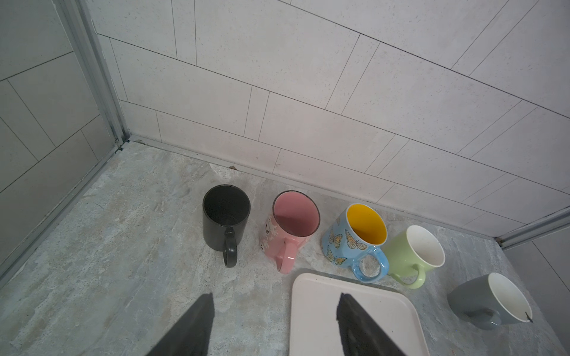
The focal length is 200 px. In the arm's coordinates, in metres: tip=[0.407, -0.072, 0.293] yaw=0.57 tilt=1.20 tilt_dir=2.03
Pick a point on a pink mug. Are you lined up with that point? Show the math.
Pink mug: at (294, 221)
Spot straight below the gripper: (223, 354)
Gap right in the image ≈ 0.102 m
Gap up in the image ≈ 0.193 m
Image right, in the arm's axes = (cos(yaw), sin(yaw)) = (cos(0.57), sin(0.57)) = (0.842, 0.540)
Image up, in the arm's axes = (-sin(yaw), cos(yaw)) = (-0.540, 0.842)
Move = gap right × image right + gap up × image up = 0.102 × (0.842, 0.540) + 0.193 × (-0.540, 0.842) = (-0.018, 0.218) m
Target = tip + move = (0.407, -0.072) + (-0.018, 0.218) = (0.389, 0.146) m
Length of the move = √((-0.018)² + 0.218²) = 0.219 m
Lined up (within 0.02 m)? 0.219 ≥ 0.02, so no
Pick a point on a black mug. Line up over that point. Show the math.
Black mug: at (226, 206)
Spot straight below the gripper: (223, 354)
Gap right in the image ≈ -0.033 m
Gap up in the image ≈ 0.212 m
Image right, in the arm's axes = (cos(yaw), sin(yaw)) = (cos(0.57), sin(0.57)) = (0.842, 0.540)
Image up, in the arm's axes = (-sin(yaw), cos(yaw)) = (-0.540, 0.842)
Move = gap right × image right + gap up × image up = -0.033 × (0.842, 0.540) + 0.212 × (-0.540, 0.842) = (-0.142, 0.161) m
Target = tip + move = (0.407, -0.072) + (-0.142, 0.161) = (0.265, 0.089) m
Length of the move = √((-0.142)² + 0.161²) = 0.215 m
Lined up before the move (within 0.02 m)? 0.215 ≥ 0.02, so no
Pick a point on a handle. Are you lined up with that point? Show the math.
Handle: at (230, 245)
Spot straight below the gripper: (223, 354)
Gap right in the image ≈ -0.016 m (measured parallel to the ground, though from here the point appears right of the landing spot)
Gap up in the image ≈ 0.124 m
Image right, in the arm's axes = (cos(yaw), sin(yaw)) = (cos(0.57), sin(0.57)) = (0.842, 0.540)
Image up, in the arm's axes = (-sin(yaw), cos(yaw)) = (-0.540, 0.842)
Move = gap right × image right + gap up × image up = -0.016 × (0.842, 0.540) + 0.124 × (-0.540, 0.842) = (-0.080, 0.096) m
Target = tip + move = (0.407, -0.072) + (-0.080, 0.096) = (0.327, 0.024) m
Length of the move = √((-0.080)² + 0.096²) = 0.125 m
Lined up (within 0.02 m)? 0.125 ≥ 0.02, so no
